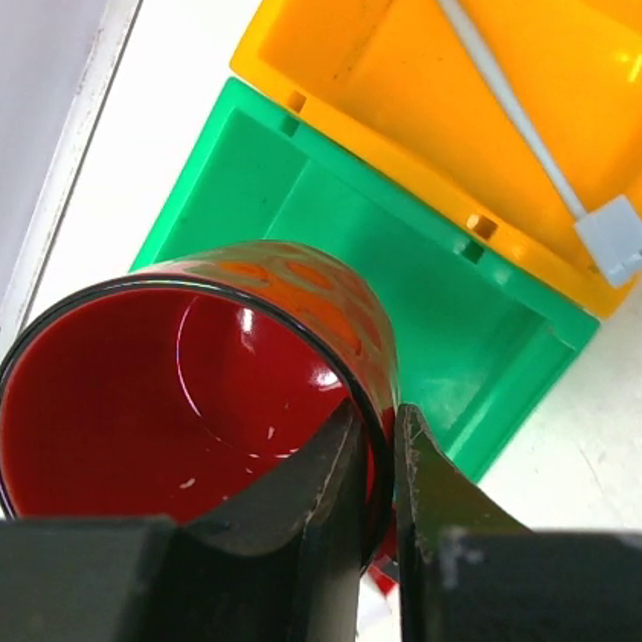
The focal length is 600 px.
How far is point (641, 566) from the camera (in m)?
0.032
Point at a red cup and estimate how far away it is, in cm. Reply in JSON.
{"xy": [176, 378], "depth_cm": 18.0}
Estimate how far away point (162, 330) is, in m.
0.172
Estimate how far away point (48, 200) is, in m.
0.381
